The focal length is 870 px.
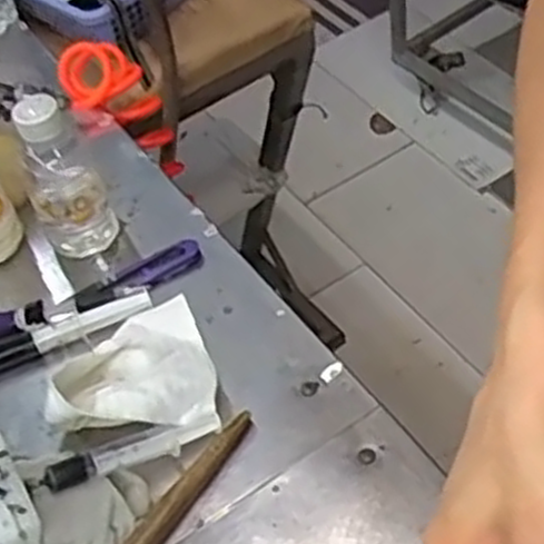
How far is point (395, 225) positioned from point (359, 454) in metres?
1.285

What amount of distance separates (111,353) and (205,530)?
0.142 meters

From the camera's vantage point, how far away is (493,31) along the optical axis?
87.07 inches

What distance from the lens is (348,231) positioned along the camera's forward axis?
182.0 cm

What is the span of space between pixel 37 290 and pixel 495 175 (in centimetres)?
134.5

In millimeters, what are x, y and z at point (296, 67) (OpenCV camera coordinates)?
(31, -247, 1062)

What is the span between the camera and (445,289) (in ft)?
5.413

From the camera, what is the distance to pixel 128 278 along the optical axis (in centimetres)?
68.5

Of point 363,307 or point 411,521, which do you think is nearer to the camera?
point 411,521

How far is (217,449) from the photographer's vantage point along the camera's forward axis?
56.6 cm

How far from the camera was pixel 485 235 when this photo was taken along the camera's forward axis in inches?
68.52

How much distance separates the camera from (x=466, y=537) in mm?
298

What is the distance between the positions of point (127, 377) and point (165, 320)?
0.199 feet

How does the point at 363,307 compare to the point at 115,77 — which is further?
the point at 363,307

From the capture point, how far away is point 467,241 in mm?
1741

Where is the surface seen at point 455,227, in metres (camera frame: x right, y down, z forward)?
(0.378, -0.091, 1.782)

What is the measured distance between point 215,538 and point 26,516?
0.374 ft

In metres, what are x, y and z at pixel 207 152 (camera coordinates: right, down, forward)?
(-0.102, -0.189, 1.407)

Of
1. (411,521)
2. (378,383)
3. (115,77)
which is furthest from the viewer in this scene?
(378,383)

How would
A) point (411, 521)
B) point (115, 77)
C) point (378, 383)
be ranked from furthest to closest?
point (378, 383) → point (115, 77) → point (411, 521)

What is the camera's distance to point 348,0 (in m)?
2.690

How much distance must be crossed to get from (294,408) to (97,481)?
0.454 ft
